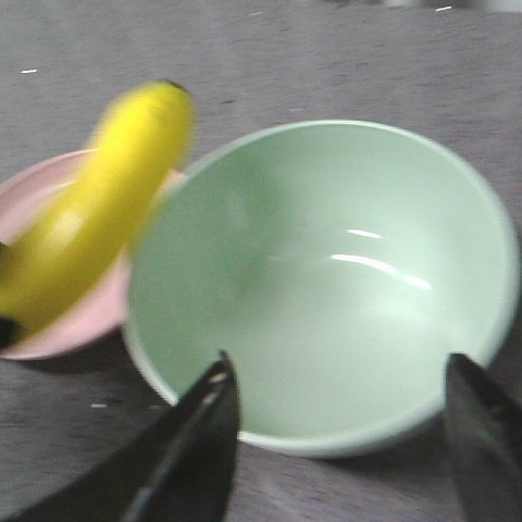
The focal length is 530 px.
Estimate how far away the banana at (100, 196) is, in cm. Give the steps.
Physical span ≈ 13.9 cm
Edge pixels: (0, 316), (187, 92)
Apparent span = sqrt((187 - 0)^2 + (316 - 92)^2) = 292 px
Distance = focal length * physical span / apparent span = 530 * 13.9 / 292 = 25.2 cm
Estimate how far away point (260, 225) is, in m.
0.36
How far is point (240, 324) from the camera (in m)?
0.33
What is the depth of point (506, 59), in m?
0.50
